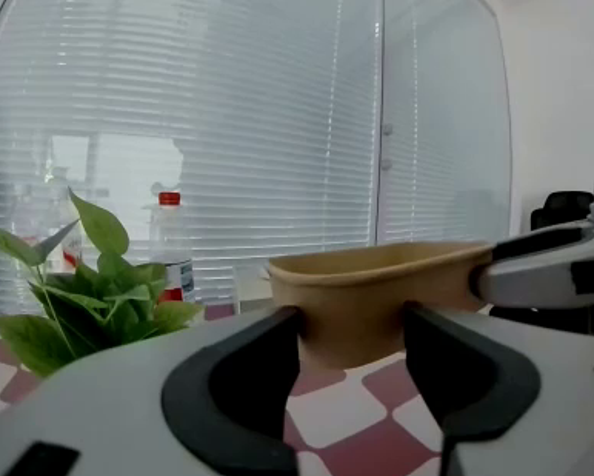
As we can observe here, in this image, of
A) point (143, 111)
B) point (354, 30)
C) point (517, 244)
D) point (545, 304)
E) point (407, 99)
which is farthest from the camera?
point (407, 99)

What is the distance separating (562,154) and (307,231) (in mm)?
1659

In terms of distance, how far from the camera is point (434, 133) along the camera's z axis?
2.273 feet

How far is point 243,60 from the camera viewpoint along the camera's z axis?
0.456 meters

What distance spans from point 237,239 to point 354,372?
367 mm

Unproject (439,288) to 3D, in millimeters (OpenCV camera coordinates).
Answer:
(70, 28, 104)

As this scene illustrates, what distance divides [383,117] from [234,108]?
0.432 metres

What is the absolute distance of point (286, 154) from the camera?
53.9 cm

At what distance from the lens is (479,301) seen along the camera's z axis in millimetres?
112

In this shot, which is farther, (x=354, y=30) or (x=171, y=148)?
(x=354, y=30)

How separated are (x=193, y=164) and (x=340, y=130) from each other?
37.6cm

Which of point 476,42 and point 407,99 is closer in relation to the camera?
point 407,99

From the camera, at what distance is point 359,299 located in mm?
97

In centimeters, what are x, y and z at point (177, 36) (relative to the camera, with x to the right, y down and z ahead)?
(-29.6, -42.7, 39.4)

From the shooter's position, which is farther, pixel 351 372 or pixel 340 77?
pixel 340 77

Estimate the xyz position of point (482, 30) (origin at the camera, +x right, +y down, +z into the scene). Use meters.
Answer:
(1.037, -1.213, 0.736)

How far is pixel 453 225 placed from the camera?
0.809 meters

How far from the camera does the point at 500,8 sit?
788 mm

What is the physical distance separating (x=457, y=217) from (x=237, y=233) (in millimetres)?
846

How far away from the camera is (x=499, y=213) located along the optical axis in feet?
3.198

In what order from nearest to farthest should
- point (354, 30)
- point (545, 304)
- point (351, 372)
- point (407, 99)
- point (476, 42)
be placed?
point (545, 304), point (351, 372), point (354, 30), point (407, 99), point (476, 42)

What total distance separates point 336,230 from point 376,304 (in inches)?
20.83

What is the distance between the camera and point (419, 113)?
652 mm
